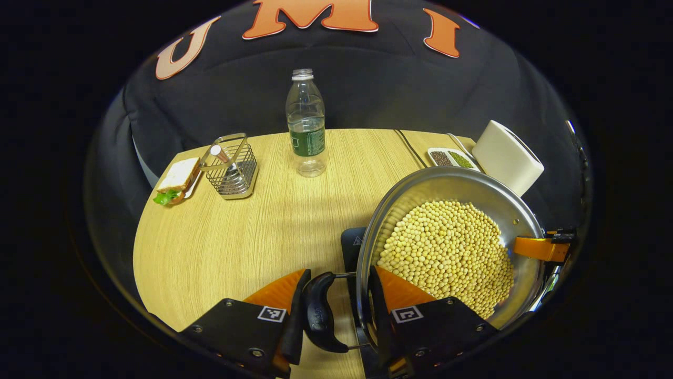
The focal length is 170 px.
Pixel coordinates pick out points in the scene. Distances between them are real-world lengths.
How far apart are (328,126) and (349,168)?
209mm

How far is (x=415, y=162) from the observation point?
365 mm

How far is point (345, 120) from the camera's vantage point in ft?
1.475

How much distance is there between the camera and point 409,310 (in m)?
0.061

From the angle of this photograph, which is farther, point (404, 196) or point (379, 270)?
point (404, 196)

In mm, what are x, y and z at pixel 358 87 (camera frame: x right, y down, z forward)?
(61, -314, 363)

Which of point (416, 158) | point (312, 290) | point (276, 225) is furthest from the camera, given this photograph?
point (416, 158)

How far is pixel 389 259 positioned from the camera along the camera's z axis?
0.555ft

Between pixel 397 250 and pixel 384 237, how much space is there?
0.024m

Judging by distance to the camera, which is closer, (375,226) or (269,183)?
(375,226)

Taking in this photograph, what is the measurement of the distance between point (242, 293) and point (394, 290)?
21.3 centimetres

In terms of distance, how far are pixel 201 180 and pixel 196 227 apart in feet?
0.476

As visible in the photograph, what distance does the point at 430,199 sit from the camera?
21.8 centimetres

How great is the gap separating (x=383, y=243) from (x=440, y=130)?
55.4 cm

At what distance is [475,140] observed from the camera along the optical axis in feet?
1.668

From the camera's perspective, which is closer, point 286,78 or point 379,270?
point 379,270

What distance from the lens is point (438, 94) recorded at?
36.9cm

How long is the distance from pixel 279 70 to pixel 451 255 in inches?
21.18

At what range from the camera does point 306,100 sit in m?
0.206

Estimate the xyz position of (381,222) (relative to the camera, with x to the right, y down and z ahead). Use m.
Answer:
(0.041, 0.031, 0.146)

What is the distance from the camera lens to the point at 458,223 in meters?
0.194

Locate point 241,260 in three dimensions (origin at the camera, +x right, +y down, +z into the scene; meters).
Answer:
(-0.144, 0.118, 0.209)

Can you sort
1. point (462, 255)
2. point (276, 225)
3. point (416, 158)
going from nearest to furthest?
1. point (462, 255)
2. point (276, 225)
3. point (416, 158)
